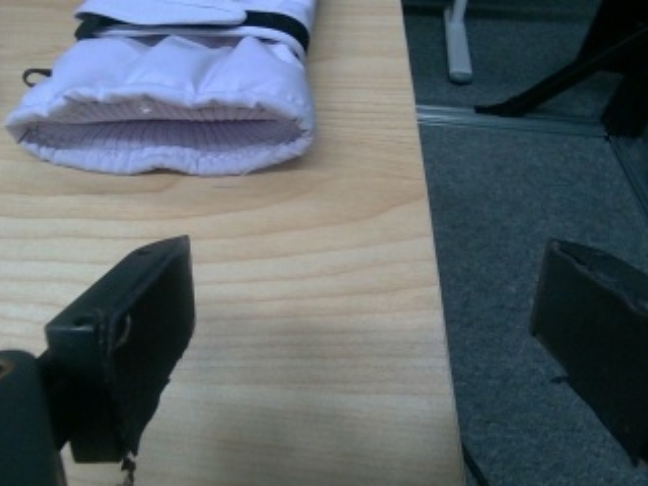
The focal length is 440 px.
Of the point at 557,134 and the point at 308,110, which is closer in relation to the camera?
the point at 308,110

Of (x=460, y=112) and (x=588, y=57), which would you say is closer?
(x=588, y=57)

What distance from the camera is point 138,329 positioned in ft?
0.232

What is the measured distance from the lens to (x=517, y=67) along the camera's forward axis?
1.439 meters

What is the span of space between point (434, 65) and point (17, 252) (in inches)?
58.32

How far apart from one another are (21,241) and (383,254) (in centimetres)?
12.6

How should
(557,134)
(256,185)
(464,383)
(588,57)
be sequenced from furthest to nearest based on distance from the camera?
(557,134) → (588,57) → (464,383) → (256,185)

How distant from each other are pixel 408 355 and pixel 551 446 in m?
0.724

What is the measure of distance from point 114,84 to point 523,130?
1254 millimetres

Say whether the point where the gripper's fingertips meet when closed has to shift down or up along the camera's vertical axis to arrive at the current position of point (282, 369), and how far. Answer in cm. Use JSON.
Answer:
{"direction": "down", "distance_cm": 2.9}

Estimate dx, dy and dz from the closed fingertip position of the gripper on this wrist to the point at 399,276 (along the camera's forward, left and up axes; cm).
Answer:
(3.2, -1.7, -0.5)

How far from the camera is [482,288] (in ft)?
2.886

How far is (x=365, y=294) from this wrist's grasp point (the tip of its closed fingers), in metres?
0.029

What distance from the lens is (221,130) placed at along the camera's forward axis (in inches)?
6.49

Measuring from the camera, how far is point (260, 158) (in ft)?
0.545

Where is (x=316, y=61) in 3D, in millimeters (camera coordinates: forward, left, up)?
(234, 4, 96)

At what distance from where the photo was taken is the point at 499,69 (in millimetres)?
1424

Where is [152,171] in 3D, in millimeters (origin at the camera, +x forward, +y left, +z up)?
(176, 69, 29)

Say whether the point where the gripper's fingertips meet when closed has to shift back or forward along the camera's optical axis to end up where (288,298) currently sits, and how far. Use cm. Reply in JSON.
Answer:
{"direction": "forward", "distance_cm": 2.6}

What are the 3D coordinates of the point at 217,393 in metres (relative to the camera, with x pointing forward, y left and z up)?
(0.118, 0.029, -0.041)

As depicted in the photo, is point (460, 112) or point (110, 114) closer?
point (110, 114)

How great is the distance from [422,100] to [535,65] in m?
0.465

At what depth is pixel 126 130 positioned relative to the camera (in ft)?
0.549

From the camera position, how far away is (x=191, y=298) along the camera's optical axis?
0.095 metres

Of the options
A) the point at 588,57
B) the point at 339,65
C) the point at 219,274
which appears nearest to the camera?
the point at 219,274

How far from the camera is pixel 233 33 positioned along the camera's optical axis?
18.0 centimetres

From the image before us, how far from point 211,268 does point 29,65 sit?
176mm
